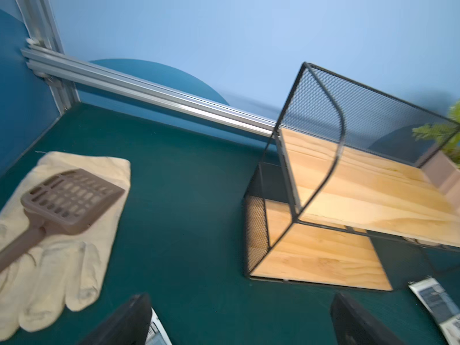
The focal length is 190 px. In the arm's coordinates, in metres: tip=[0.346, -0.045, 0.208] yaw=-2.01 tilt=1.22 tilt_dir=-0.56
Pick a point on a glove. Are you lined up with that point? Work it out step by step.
Glove: at (55, 277)
Where the gripper would land, going straight down: (193, 337)
Gap right in the picture ≈ -0.170 m
Gap up in the picture ≈ 0.049 m
Picture right, in the arm's axes = (cos(yaw), sin(yaw)) = (cos(-2.01), sin(-2.01)) = (-0.425, -0.905)
Picture up, in the arm's axes = (-sin(yaw), cos(yaw)) = (0.905, -0.425)
Move = gap right × picture right + gap up × picture up = -0.170 × (-0.425, -0.905) + 0.049 × (0.905, -0.425) = (0.117, 0.133) m
Goal = tip + move = (0.346, -0.045) + (0.117, 0.133) = (0.463, 0.088) m
Length of the move = √(0.117² + 0.133²) = 0.177 m
Lined up (within 0.02 m)? 0.177 ≥ 0.02, so no
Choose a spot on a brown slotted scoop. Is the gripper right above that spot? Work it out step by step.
Brown slotted scoop: at (65, 204)
Where the gripper would land, going straight down: (193, 337)
Gap right in the picture ≈ -0.197 m
Gap up in the picture ≈ 0.130 m
Picture right, in the arm's axes = (cos(yaw), sin(yaw)) = (cos(-2.01), sin(-2.01)) = (-0.425, -0.905)
Picture up, in the arm's axes = (-sin(yaw), cos(yaw)) = (0.905, -0.425)
Move = gap right × picture right + gap up × picture up = -0.197 × (-0.425, -0.905) + 0.130 × (0.905, -0.425) = (0.201, 0.123) m
Goal = tip + move = (0.346, -0.045) + (0.201, 0.123) = (0.547, 0.078) m
Length of the move = √(0.201² + 0.123²) = 0.236 m
Lined up (within 0.02 m)? 0.236 ≥ 0.02, so no
